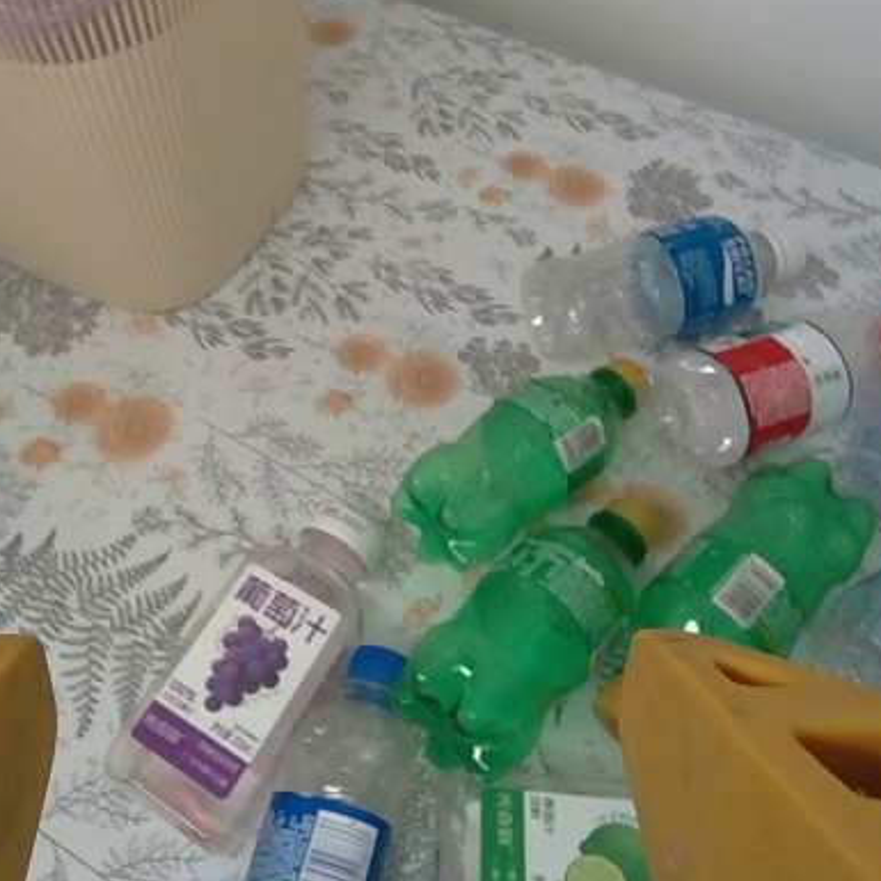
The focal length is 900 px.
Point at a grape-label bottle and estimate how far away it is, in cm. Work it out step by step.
Location: (200, 742)
Endpoints: (165, 811), (345, 518)
Span in the image = sqrt((345 - 165)^2 + (811 - 518)^2) = 344 px
True span: about 14.8 cm
Depth = focal length * true span / span in the image = 900 * 14.8 / 344 = 38.7 cm
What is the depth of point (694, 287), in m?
0.496
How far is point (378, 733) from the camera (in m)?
0.383
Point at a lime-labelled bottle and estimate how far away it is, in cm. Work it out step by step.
Location: (545, 438)
Endpoints: (490, 406), (563, 503)
Span in the image = sqrt((563 - 490)^2 + (503 - 406)^2) = 121 px
True span: about 5.9 cm
Depth = focal length * true span / span in the image = 900 * 5.9 / 121 = 43.9 cm
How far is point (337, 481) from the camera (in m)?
0.499
